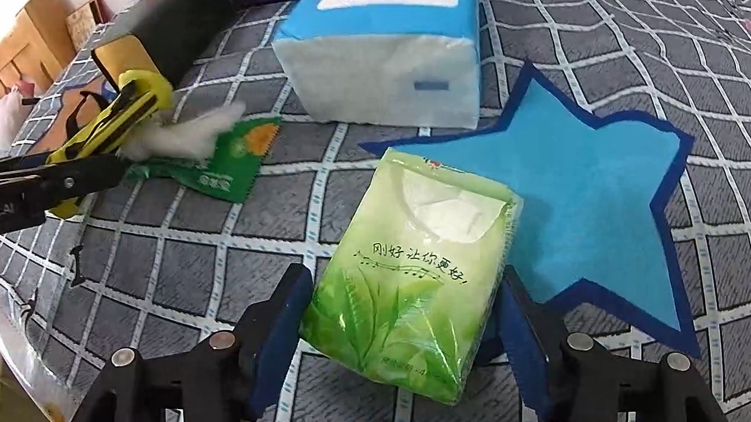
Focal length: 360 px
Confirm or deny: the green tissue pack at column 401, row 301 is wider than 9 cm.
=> No.
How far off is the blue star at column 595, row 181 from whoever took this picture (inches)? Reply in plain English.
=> Measured from the camera, the blue star at column 595, row 181 is 5 in away.
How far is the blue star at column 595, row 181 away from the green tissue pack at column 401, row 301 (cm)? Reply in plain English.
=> The estimated distance from the green tissue pack at column 401, row 301 to the blue star at column 595, row 181 is 10 cm.
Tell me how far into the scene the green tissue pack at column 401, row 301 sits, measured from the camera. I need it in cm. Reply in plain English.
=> Measured from the camera, the green tissue pack at column 401, row 301 is 10 cm away.
